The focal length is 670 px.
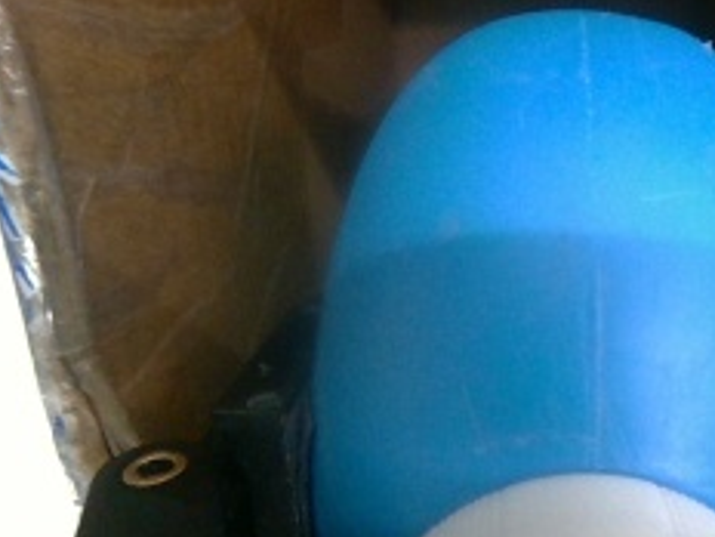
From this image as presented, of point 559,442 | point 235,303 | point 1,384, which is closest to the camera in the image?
point 559,442

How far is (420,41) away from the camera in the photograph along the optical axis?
0.206 m

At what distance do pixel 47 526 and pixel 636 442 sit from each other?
12.59 inches

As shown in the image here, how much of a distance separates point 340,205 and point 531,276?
0.079 m

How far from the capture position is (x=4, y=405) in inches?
11.92

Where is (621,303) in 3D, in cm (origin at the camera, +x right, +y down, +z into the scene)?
(2.8, 0.4, 6.7)

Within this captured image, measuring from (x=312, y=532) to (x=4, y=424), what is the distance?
0.870 ft

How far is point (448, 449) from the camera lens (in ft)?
0.231

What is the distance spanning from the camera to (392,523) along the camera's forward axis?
0.073 meters

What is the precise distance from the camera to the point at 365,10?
16.3 centimetres

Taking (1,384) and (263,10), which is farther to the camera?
(1,384)

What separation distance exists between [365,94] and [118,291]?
0.106m

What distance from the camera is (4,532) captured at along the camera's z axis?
327 millimetres

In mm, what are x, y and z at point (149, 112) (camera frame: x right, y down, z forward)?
(-22, -16, 76)

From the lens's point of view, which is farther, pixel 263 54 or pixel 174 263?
pixel 263 54

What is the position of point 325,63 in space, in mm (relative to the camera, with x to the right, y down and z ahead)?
(-6, -40, 134)

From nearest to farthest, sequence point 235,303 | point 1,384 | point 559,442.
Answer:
point 559,442
point 235,303
point 1,384

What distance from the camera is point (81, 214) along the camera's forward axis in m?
0.066

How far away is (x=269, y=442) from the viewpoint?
3.05 inches

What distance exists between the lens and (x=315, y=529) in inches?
3.27

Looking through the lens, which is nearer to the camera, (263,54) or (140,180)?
(140,180)

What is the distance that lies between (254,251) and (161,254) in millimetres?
24
